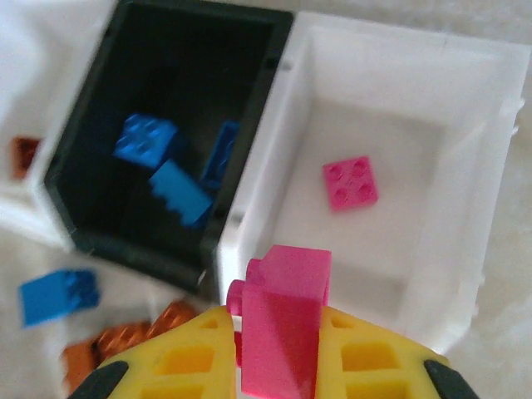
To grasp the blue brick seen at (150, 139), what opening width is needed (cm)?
I'd estimate 4.4 centimeters.

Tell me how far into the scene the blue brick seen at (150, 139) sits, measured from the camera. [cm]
It's roughly 23.1 centimeters from the lens.

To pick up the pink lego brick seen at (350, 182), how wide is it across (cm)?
Best guess: 3.1 centimeters.

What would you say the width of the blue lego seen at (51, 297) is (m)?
roughly 0.032 meters

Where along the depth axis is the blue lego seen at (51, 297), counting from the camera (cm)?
23.4 centimeters from the camera.

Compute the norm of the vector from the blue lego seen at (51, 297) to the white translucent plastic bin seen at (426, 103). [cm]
Around 29.3 centimeters, point to point.

